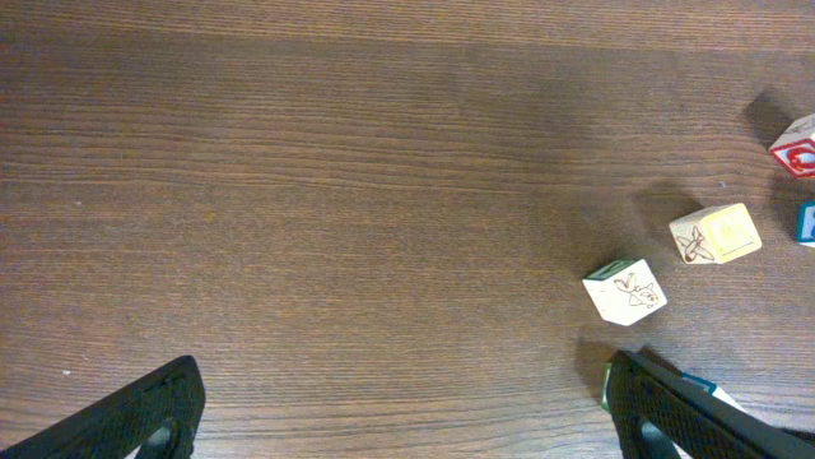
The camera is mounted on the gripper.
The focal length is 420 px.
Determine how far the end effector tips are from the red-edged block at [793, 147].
32.7 centimeters

